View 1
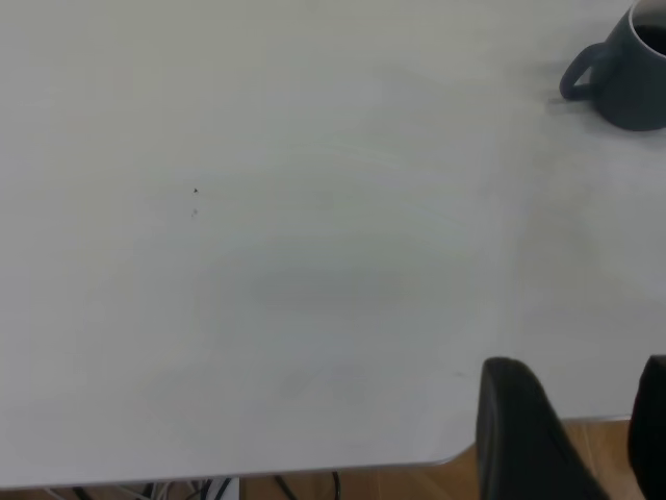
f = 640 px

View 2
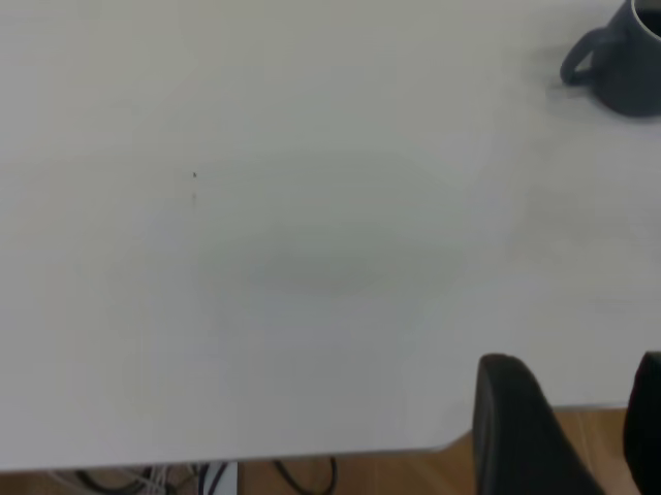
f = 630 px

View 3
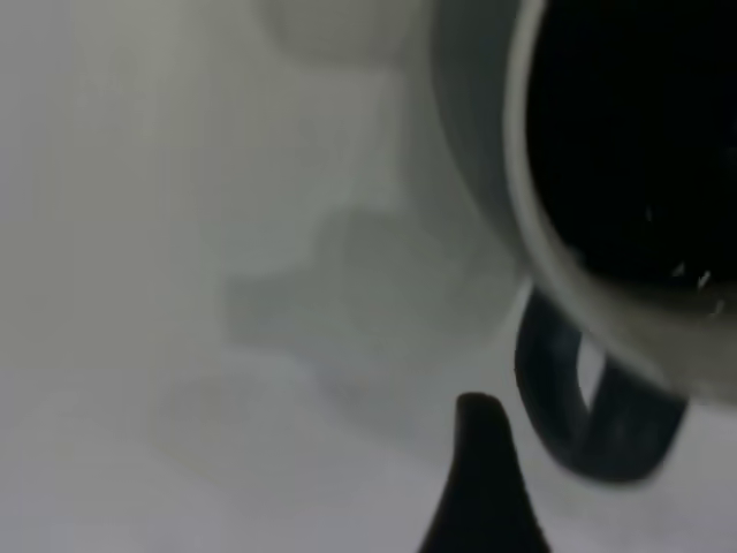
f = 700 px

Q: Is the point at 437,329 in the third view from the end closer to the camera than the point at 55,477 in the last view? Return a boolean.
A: false
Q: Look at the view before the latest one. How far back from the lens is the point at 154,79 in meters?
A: 0.584m
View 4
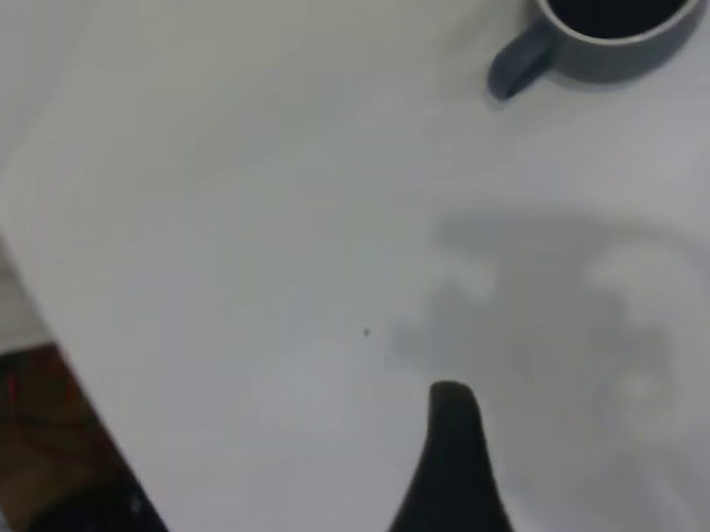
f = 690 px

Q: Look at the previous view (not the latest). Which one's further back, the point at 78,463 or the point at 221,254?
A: the point at 78,463
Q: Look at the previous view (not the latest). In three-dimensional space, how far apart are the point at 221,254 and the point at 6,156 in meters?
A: 0.066m
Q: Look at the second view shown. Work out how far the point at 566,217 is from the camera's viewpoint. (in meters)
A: 0.527m
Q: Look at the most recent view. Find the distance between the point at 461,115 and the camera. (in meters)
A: 0.441m
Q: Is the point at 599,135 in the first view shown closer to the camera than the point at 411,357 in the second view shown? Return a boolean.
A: false
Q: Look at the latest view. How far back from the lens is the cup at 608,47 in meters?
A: 0.334m
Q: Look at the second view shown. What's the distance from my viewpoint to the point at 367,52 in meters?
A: 0.598m
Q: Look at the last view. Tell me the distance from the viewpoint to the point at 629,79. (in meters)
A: 0.409m
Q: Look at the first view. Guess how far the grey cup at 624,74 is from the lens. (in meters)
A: 0.526m
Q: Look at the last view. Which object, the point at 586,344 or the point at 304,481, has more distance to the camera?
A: the point at 304,481
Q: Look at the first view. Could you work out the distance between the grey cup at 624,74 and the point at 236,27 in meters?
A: 0.357m
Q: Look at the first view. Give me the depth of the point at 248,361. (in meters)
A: 0.482m
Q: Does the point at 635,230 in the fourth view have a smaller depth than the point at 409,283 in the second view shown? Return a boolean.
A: true
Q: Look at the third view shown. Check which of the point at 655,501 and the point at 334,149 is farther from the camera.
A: the point at 655,501
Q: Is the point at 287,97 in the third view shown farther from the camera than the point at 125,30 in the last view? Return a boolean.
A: false
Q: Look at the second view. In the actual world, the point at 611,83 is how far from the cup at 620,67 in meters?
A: 0.021m
